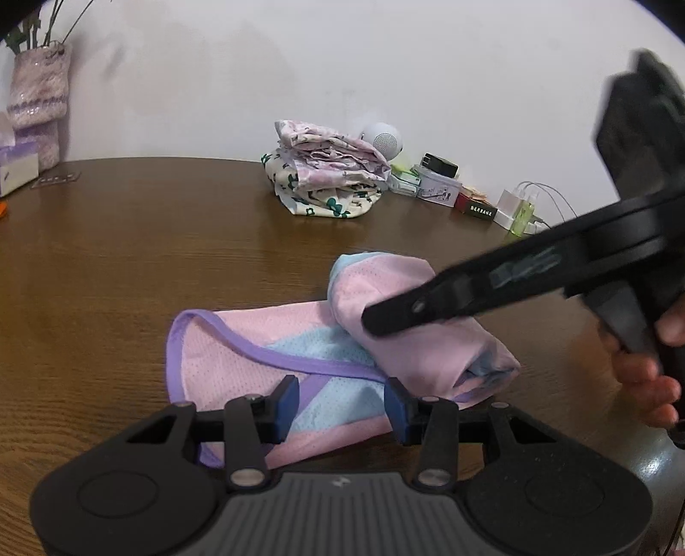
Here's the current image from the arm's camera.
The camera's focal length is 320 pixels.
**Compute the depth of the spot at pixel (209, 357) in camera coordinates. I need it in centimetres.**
Depth: 16.9 centimetres.

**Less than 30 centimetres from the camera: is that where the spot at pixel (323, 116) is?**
No.

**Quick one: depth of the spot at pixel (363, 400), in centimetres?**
17.1 centimetres.

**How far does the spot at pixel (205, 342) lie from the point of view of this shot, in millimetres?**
It's about 176 millimetres away.

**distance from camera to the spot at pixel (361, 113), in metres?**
0.550 metres or so.

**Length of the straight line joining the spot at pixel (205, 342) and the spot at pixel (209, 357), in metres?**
It comes to 0.012 metres.

